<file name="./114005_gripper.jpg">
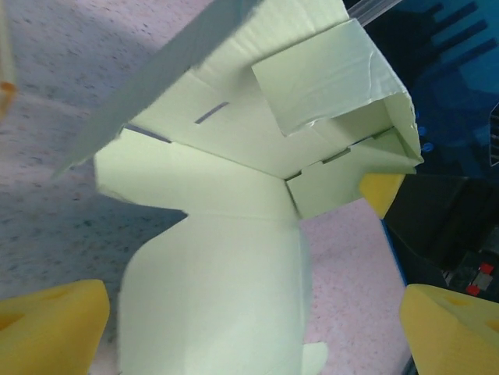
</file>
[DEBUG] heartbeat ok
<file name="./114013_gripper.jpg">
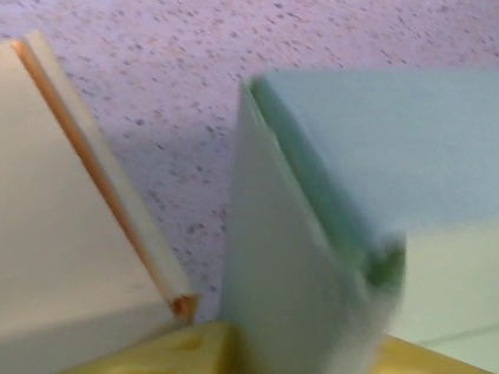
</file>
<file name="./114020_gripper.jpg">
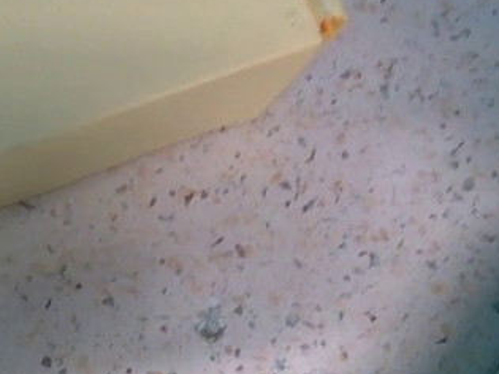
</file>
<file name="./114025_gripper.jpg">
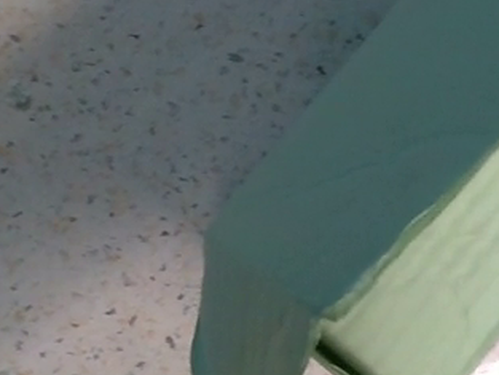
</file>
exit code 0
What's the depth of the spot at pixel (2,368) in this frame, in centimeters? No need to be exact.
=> 20cm
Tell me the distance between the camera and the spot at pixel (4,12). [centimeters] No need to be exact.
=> 21cm
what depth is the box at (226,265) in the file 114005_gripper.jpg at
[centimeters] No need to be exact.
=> 18cm
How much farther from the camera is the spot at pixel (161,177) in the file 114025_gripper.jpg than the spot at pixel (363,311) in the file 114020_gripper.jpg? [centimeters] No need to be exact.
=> 4cm
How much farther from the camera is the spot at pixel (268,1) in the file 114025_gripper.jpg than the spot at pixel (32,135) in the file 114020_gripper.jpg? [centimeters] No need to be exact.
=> 10cm
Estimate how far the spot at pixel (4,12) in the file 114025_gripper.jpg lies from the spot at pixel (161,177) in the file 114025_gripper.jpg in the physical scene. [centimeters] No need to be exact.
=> 8cm
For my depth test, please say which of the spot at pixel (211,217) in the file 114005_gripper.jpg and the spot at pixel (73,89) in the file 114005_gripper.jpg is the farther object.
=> the spot at pixel (73,89) in the file 114005_gripper.jpg
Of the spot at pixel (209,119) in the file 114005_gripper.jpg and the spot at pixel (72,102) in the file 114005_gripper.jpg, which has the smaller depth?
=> the spot at pixel (209,119) in the file 114005_gripper.jpg
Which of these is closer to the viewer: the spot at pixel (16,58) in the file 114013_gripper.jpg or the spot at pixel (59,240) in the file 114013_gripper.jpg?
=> the spot at pixel (59,240) in the file 114013_gripper.jpg
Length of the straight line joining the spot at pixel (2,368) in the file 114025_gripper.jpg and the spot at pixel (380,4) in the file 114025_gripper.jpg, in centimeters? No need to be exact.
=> 18cm
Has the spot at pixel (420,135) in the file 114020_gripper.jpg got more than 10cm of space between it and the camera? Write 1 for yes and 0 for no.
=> 1
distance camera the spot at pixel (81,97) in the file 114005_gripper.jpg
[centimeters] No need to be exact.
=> 21cm
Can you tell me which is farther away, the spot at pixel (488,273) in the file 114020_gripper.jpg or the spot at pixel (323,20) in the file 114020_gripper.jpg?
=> the spot at pixel (488,273) in the file 114020_gripper.jpg
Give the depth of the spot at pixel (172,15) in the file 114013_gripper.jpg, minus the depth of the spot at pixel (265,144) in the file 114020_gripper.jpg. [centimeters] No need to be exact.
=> 6cm
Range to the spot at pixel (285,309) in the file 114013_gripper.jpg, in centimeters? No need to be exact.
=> 7cm
